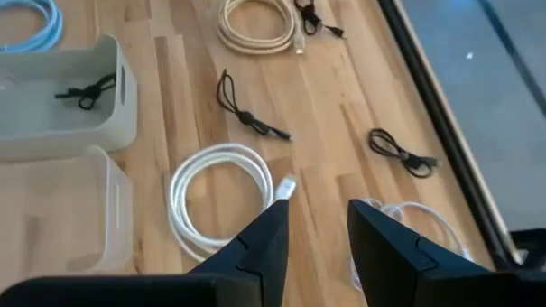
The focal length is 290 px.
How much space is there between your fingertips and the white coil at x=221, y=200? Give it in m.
0.313 m
